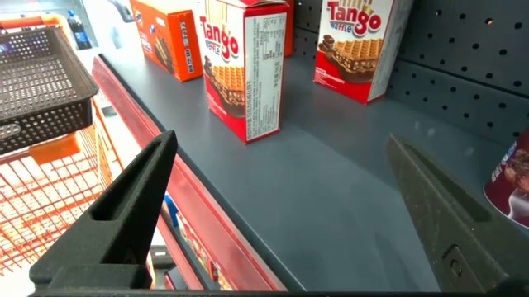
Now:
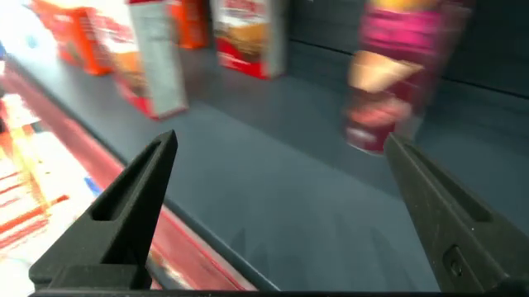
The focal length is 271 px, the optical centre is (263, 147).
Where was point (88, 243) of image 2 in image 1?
on the gripper
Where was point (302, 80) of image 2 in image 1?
[409, 108]
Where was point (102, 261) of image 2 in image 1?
on the gripper
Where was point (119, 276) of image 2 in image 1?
on the gripper
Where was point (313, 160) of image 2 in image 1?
hidden
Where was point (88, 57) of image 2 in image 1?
[179, 63]
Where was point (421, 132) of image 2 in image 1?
out of view
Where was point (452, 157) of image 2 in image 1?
out of view
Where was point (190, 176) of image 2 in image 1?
[294, 225]
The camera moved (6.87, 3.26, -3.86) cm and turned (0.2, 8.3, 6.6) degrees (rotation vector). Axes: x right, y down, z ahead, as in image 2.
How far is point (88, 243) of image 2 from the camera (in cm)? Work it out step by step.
In image 1: it moves with the camera, so can't triangulate
Depth: about 6.7 cm
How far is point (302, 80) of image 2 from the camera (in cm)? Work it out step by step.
In image 1: (409, 108)
Lens distortion: small
With the camera's turn undone = (409, 108) rotated by (-0.2, -8.3, -6.6) degrees = (357, 98)
Shift in x = 357 - 302 = 55 px
Pixels from centre = 357 - 263 = 94 px
Depth = (focal length * move right - pixels from centre * move ahead) / shift = (271 * 6.87 - 94 * (-3.86)) / 55 = (1861.77 - (-362.84)) / 55 = 2224.61 / 55 = 40.4 cm
